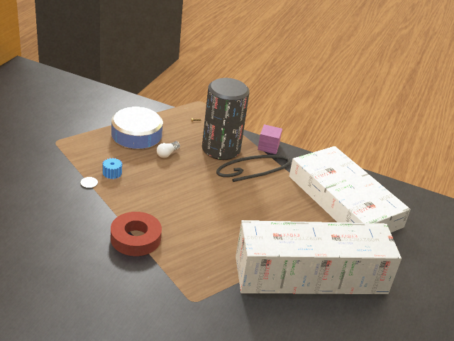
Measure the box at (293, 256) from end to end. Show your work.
Actual size ≈ 21.5 cm
Opposite edges: (235, 256), (401, 258)
Size in the image = √((401 - 235)² + (258 - 256)²) = 166 px
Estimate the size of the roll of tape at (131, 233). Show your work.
Actual size ≈ 6.8 cm
Opposite edges: (111, 233), (161, 233)
Size in the image = 161 - 111 = 50 px
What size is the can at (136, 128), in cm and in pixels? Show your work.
Actual size ≈ 8.2 cm
Opposite edges: (111, 128), (162, 128)
Size in the image = 162 - 111 = 51 px
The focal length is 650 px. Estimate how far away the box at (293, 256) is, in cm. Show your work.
Depth = focal length · actual size / size in the image = 650 · 21.5 / 166 = 84.2 cm
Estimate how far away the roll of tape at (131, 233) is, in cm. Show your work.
Depth = focal length · actual size / size in the image = 650 · 6.8 / 50 = 88.4 cm
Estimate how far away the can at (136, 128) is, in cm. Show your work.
Depth = focal length · actual size / size in the image = 650 · 8.2 / 51 = 104.5 cm
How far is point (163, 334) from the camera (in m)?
0.780
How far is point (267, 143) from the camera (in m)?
1.102
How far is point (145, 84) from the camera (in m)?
2.839
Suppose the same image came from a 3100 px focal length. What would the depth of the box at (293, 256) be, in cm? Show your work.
Depth = focal length · actual size / size in the image = 3100 · 21.5 / 166 = 401.5 cm
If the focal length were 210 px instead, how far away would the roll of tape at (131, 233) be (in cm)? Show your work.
Depth = focal length · actual size / size in the image = 210 · 6.8 / 50 = 28.6 cm
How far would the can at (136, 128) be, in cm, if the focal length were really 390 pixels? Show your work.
Depth = focal length · actual size / size in the image = 390 · 8.2 / 51 = 62.7 cm
